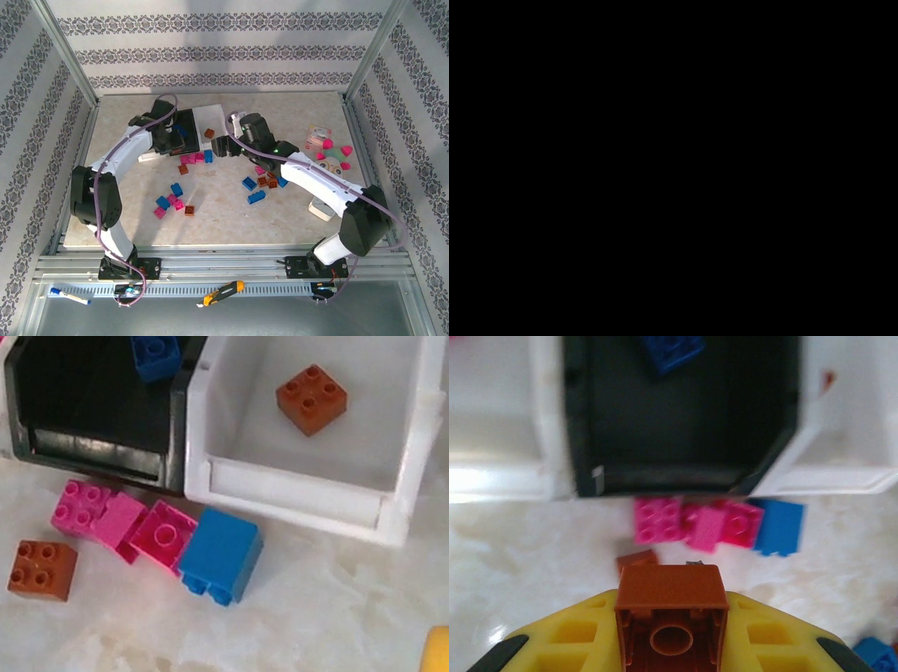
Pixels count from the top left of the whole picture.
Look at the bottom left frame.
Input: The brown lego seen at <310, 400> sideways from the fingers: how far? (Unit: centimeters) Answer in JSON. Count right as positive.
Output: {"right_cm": 7.8}
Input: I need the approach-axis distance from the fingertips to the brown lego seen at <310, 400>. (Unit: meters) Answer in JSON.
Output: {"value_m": 0.243}
